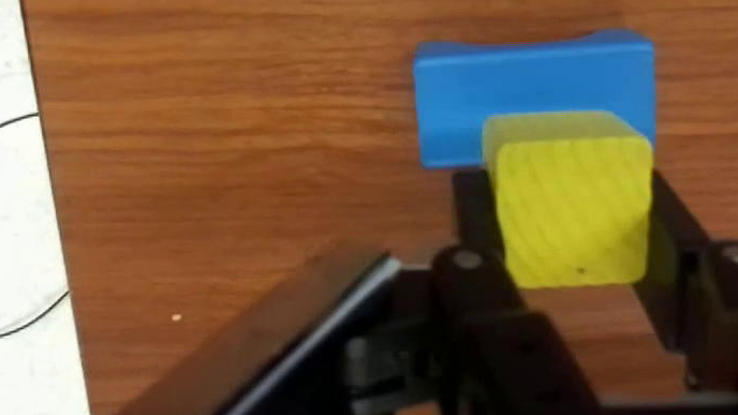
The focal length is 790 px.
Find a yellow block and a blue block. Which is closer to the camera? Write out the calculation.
Yellow block: pixel (569, 159), depth ≈ 15.0 cm
Blue block: pixel (574, 75), depth ≈ 19.6 cm
Compare the depths: 15.0 < 19.6
Closer to the camera: yellow block
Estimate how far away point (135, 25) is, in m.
0.228
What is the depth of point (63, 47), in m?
0.231
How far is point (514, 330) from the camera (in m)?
0.100
